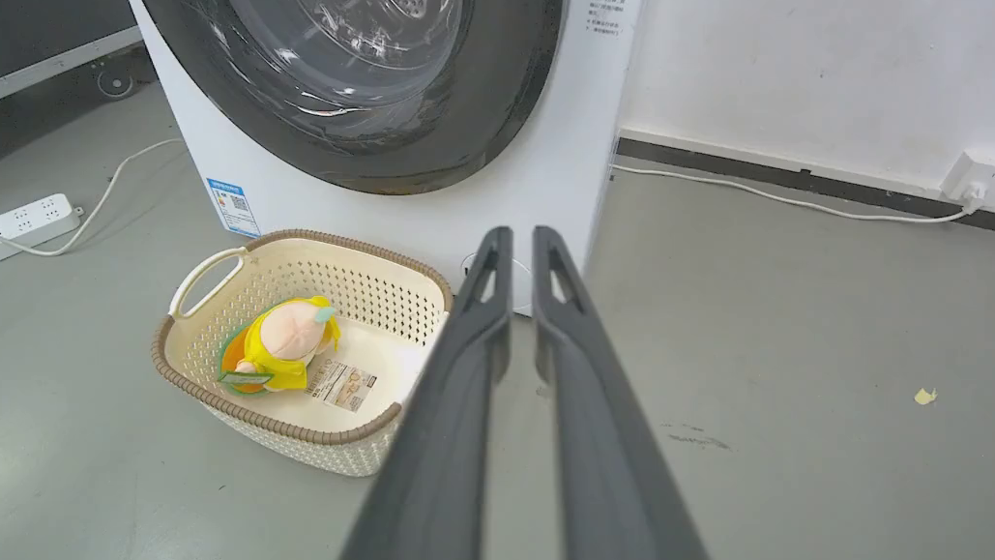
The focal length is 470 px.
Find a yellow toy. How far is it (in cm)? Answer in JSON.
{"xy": [274, 346], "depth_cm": 52.2}
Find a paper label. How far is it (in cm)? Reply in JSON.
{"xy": [226, 191], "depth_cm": 73.0}
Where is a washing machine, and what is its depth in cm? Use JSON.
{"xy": [385, 11], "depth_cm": 52.6}
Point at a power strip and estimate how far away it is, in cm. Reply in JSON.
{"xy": [29, 230], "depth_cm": 79.4}
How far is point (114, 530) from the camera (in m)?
0.48
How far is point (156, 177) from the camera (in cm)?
96.9
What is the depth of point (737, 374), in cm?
66.7
